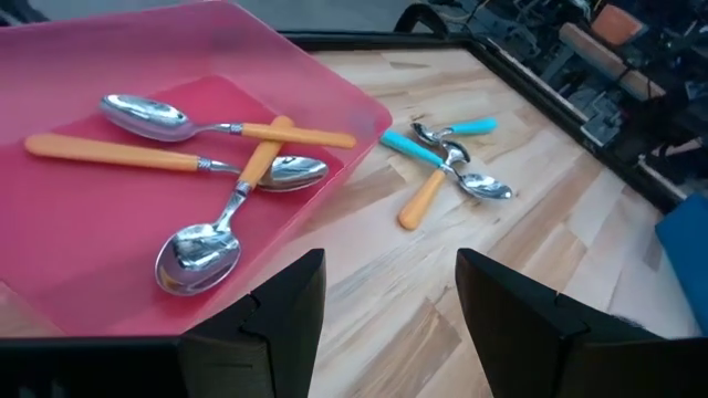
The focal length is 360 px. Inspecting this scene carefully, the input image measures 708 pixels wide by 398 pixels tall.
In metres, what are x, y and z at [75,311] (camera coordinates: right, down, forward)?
(-0.143, 0.055, 0.180)

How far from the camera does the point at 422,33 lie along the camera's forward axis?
25.43 inches

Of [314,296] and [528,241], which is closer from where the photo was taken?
[314,296]

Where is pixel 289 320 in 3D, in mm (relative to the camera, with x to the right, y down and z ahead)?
(-13, 22, 67)

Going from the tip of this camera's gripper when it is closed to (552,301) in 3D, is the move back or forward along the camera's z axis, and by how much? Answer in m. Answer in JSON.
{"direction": "back", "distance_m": 0.039}

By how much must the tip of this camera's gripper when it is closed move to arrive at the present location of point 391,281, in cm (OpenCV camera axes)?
(1.5, 4.1, 16.4)

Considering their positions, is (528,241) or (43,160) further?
(528,241)

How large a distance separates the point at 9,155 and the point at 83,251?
8.2 cm

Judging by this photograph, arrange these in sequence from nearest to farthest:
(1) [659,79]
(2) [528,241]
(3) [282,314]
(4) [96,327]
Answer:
1. (3) [282,314]
2. (4) [96,327]
3. (2) [528,241]
4. (1) [659,79]

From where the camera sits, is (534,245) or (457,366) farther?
(534,245)

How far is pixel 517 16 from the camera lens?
4724 millimetres

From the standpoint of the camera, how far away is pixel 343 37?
1.598 feet

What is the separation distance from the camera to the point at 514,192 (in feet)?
1.450

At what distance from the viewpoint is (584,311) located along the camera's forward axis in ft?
0.219

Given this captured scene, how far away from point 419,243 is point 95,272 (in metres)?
0.231

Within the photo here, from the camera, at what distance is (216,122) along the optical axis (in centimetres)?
30.4

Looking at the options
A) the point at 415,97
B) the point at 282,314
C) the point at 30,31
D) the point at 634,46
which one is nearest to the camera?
the point at 282,314

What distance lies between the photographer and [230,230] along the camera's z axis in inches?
9.54

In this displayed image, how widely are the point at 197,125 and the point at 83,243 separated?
0.119 metres

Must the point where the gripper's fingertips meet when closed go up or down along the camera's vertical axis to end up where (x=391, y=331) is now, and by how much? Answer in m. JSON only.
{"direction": "down", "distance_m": 0.070}

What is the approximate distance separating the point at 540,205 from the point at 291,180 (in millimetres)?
333

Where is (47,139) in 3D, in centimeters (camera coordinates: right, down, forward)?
(-19.4, -3.9, 22.1)

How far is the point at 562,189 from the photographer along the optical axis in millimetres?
506

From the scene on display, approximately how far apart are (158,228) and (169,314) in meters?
0.058

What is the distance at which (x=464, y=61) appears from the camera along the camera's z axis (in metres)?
0.684

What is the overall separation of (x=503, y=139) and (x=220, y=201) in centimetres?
42.8

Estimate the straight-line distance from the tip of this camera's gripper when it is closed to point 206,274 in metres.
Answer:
0.122
